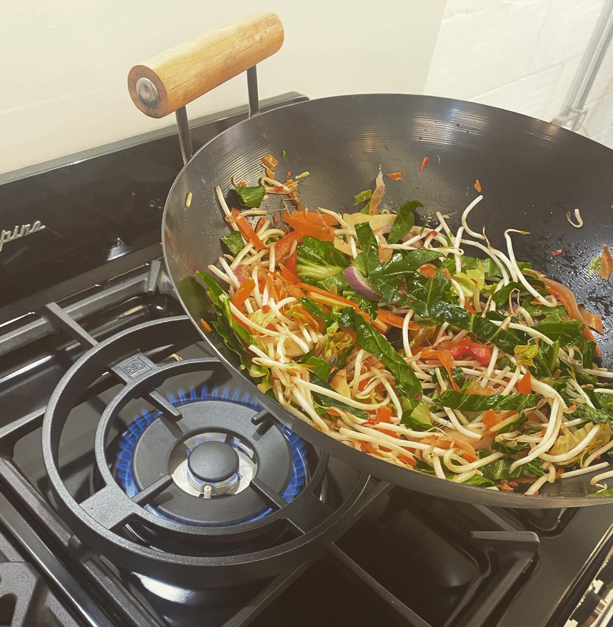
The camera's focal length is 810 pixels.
### am i right that the wooden wok handle is further from camera than the red onion slice
Format: JSON
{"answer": false}

### Has the burner cap at (213, 461) got more than 1 m of space between it and the camera? Format: JSON
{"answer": false}

### Estimate the camera's range to the spot at pixel (92, 193). In meters, please. Format: JSON
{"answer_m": 0.667}

